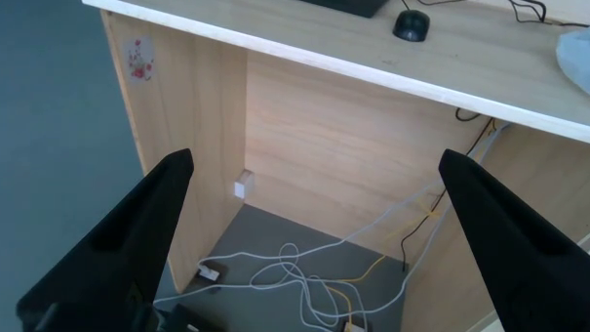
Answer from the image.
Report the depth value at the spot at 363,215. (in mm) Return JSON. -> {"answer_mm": 1215}
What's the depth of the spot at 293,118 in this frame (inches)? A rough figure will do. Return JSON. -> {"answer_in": 42}
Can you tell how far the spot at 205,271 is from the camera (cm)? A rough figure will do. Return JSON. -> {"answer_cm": 118}
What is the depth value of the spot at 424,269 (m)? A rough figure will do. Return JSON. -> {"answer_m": 1.07}
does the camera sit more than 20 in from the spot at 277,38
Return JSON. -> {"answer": false}
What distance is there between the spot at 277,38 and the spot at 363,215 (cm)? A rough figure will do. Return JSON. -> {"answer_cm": 93}
